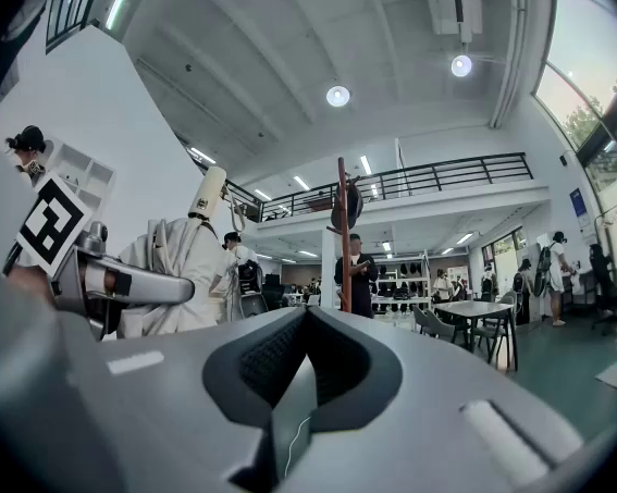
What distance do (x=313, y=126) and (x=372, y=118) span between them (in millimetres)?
1804

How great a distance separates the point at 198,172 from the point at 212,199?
259.5 centimetres

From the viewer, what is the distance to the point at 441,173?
3.082m

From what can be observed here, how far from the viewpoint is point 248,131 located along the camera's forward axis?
4514 millimetres

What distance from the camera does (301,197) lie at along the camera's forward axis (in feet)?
15.659

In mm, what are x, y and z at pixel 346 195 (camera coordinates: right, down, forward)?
(181, -241, 742)

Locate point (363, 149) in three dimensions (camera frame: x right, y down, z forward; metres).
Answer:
(1.766, -3.037, 4.509)

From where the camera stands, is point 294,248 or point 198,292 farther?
point 294,248

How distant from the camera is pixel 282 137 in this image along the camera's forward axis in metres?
4.826

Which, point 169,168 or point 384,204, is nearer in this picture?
point 169,168

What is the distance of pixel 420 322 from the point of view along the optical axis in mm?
2019

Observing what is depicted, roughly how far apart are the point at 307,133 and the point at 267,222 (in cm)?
313.8

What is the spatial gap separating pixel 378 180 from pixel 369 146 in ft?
4.956

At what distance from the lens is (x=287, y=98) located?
138.69 inches

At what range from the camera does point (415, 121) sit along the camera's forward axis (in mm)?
3348

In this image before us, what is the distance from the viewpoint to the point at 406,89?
2.706 m

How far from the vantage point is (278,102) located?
364.9 centimetres

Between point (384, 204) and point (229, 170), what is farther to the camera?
point (229, 170)

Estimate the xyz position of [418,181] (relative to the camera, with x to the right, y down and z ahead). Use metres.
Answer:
(2.674, -1.535, 3.340)

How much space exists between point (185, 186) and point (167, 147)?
58.6 centimetres

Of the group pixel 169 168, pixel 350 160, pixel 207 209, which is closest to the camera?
pixel 207 209

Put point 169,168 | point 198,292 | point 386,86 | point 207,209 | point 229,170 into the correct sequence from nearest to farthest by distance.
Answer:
point 198,292 < point 207,209 < point 169,168 < point 386,86 < point 229,170

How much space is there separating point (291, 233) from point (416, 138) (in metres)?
4.623
